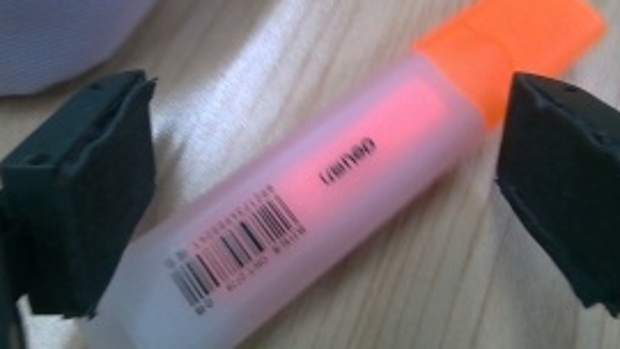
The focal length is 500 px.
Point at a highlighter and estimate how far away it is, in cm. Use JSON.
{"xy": [219, 265], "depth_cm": 8.5}
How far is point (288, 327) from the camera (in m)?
0.096
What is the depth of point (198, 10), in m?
0.121
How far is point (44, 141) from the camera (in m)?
0.068
